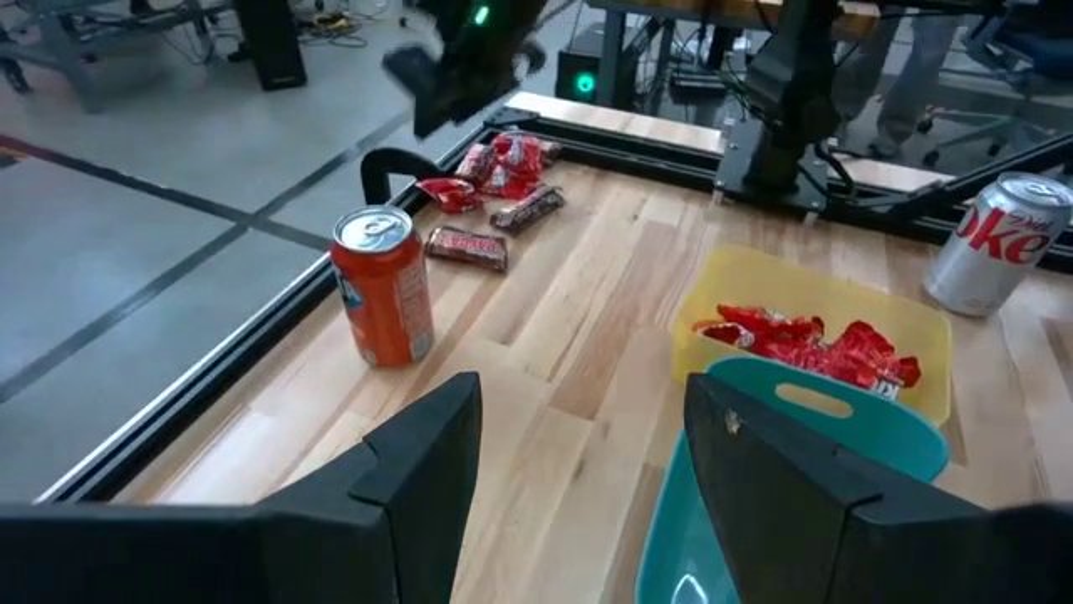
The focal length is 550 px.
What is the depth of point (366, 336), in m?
0.422
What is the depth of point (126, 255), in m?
1.931
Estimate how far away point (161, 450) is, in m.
0.386
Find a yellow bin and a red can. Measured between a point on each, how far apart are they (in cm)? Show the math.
Yellow bin: at (746, 279), depth ≈ 47.7 cm
Red can: at (378, 254), depth ≈ 37.0 cm
Difference across the image ≈ 29.2 cm
Depth difference = 47.7 − 37.0 = 10.7 cm
Distance = √(difference across the image² + depth difference²) = √(29.2² + 10.7²) = 31.1 cm
